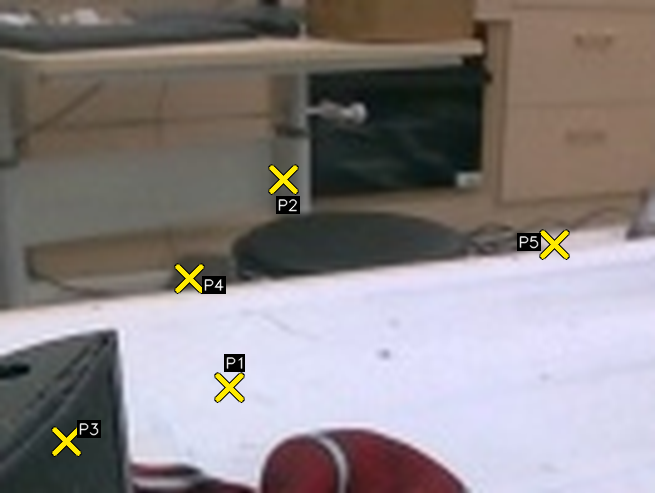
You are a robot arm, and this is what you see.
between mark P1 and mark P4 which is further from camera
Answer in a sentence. Of the two, mark P1 and mark P4, the farther is mark P4.
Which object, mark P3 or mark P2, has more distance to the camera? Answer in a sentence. Looking at mark P3 and mark P2, the one further back is mark P2.
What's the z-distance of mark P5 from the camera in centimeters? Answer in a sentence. In this image, the depth of mark P5 is roughly 293 centimeters.
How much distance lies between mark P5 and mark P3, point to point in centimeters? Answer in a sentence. The real-world distance between mark P5 and mark P3 is approximately 292 centimeters.
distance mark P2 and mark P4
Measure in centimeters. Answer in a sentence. Mark P4 lies at a distance from mark P2 of about 47 centimeters.
